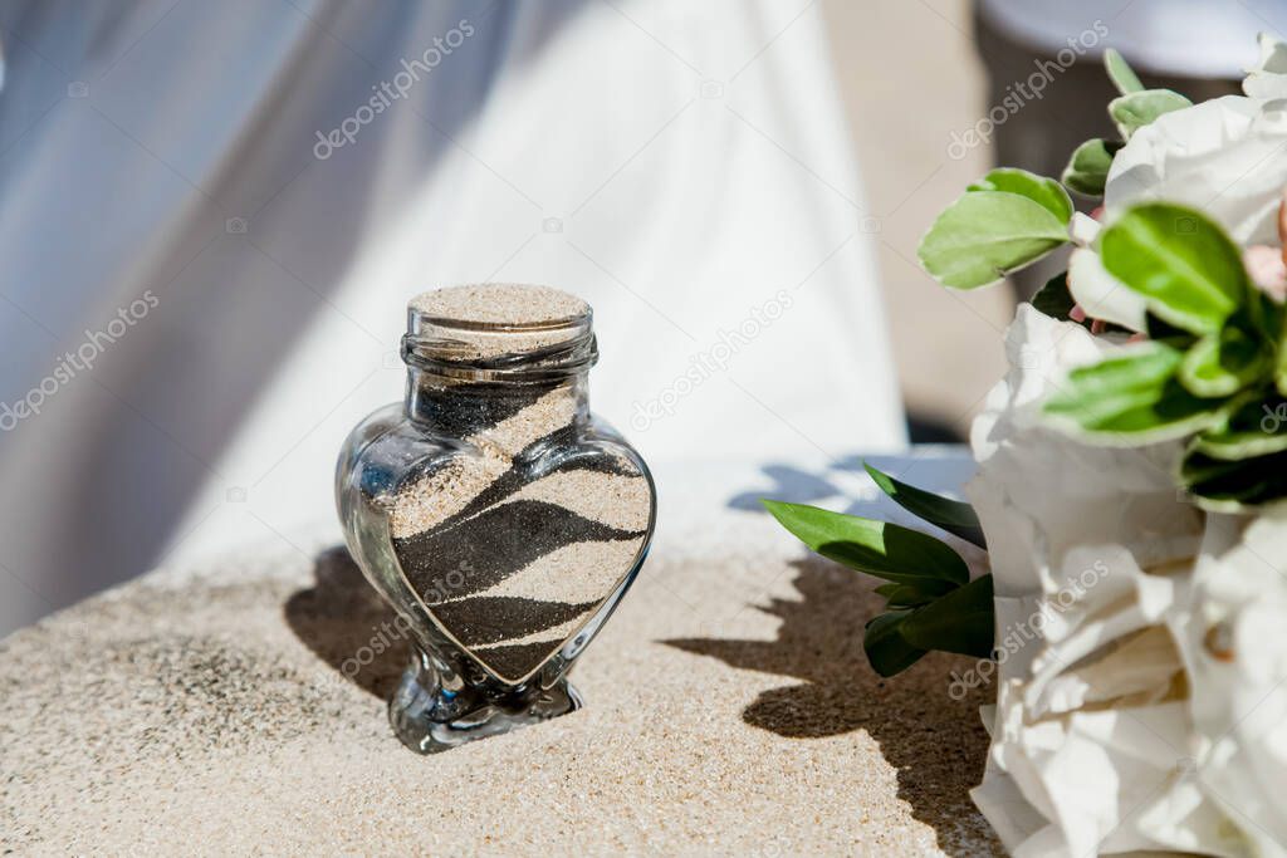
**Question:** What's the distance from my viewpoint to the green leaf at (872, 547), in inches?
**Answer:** Roughly 17.4 inches.

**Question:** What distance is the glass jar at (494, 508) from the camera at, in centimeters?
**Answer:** Looks like 44.1 centimeters.

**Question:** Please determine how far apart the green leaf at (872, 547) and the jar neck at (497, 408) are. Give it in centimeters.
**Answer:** Best guess: 9.0 centimeters.

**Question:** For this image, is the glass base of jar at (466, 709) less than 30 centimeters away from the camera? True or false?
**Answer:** False

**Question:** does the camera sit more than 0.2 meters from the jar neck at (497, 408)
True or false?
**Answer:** True

